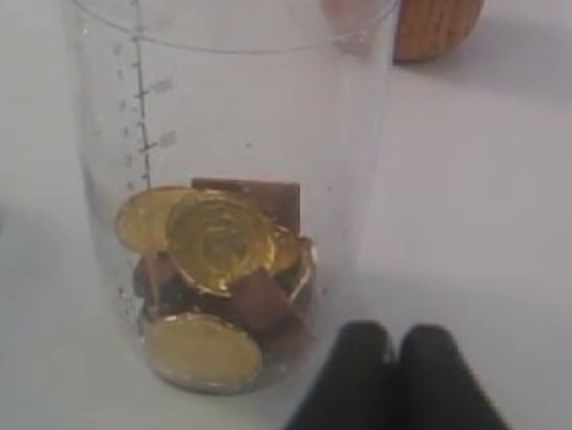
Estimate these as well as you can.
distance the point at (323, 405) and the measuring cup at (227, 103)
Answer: 0.148 m
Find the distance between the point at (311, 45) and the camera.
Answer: 0.231 m
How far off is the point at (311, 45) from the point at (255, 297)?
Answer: 0.085 m
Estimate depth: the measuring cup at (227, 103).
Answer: 0.236 m
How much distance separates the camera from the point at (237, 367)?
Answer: 0.308 m
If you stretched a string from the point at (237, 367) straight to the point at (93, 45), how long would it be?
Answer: 0.116 m
